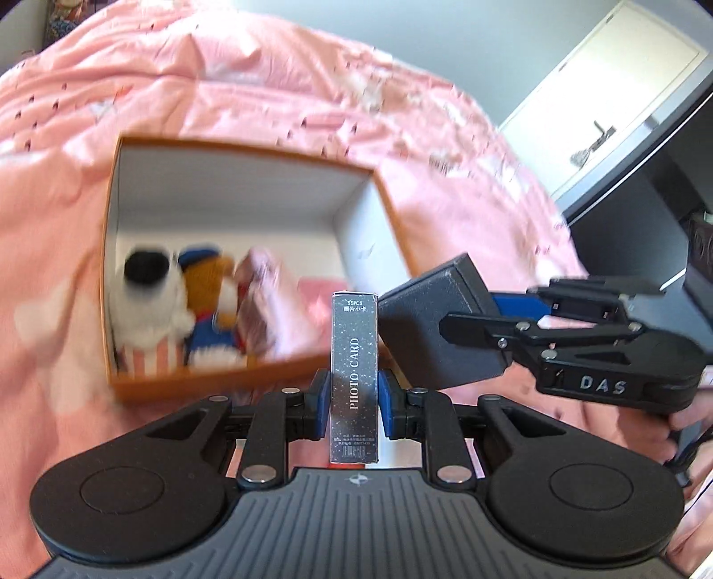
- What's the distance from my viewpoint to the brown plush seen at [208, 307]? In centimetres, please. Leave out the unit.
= 24.1
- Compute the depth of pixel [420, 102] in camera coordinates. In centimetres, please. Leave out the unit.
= 92.5
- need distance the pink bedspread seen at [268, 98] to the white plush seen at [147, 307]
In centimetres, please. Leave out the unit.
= 46.8
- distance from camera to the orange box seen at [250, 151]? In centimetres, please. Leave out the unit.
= 28.8
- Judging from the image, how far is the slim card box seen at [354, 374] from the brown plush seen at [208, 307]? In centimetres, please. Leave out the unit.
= 15.6
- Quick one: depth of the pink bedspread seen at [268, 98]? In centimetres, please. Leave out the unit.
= 49.8
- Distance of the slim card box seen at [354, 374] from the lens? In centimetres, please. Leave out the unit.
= 13.9
